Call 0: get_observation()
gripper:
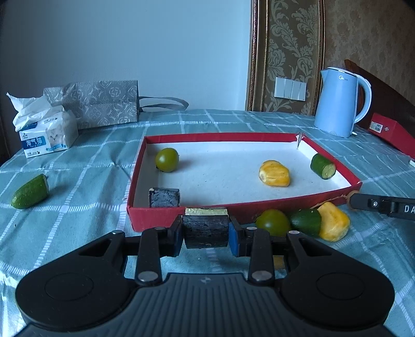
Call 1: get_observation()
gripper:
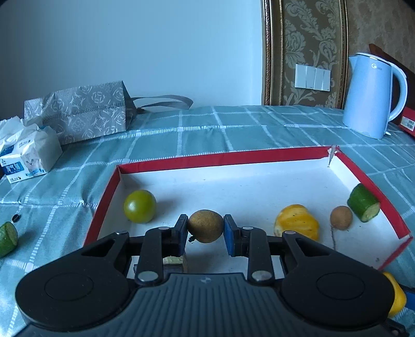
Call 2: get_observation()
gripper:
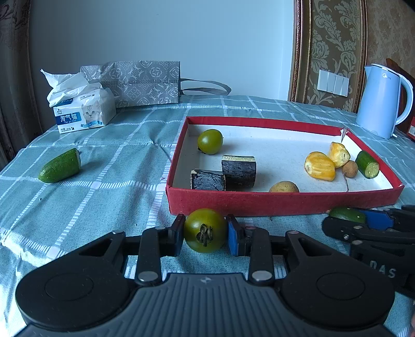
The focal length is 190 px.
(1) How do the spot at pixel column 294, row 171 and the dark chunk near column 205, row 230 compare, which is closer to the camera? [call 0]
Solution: The dark chunk near column 205, row 230.
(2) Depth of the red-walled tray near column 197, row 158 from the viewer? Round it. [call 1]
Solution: 24 cm.
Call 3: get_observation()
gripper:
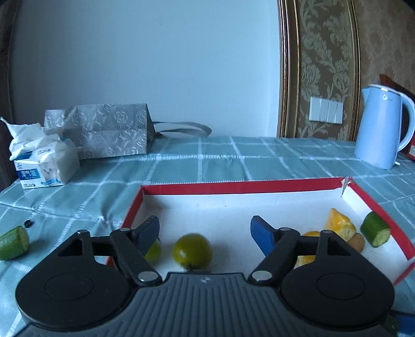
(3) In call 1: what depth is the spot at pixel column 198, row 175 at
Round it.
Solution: 25 cm.
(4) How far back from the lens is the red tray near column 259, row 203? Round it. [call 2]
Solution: 16 cm.
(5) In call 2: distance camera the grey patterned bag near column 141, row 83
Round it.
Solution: 46 cm.
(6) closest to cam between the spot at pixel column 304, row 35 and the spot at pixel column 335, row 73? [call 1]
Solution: The spot at pixel column 304, row 35.
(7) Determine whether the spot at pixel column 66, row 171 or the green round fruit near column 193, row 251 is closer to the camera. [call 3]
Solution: The green round fruit near column 193, row 251.
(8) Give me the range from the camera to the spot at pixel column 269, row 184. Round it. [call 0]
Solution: 26 cm.
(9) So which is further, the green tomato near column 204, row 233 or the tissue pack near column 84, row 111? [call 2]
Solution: The tissue pack.
